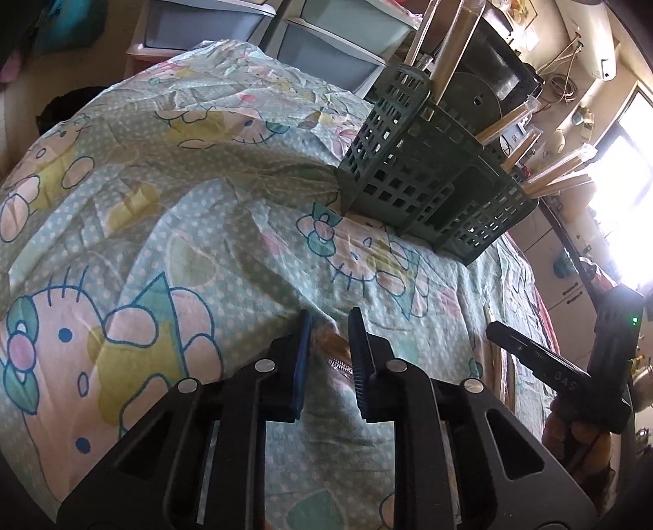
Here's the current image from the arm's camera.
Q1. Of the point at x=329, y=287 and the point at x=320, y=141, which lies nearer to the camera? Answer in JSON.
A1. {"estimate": "point at x=329, y=287"}

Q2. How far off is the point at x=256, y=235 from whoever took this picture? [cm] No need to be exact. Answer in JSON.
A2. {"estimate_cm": 13}

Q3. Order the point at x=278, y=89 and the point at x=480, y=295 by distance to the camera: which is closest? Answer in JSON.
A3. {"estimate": "point at x=480, y=295"}

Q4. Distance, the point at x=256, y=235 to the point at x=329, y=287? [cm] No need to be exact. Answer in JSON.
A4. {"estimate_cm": 5}

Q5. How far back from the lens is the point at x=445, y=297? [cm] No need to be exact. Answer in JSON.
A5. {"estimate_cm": 19}

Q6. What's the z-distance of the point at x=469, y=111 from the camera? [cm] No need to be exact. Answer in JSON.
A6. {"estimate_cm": 18}

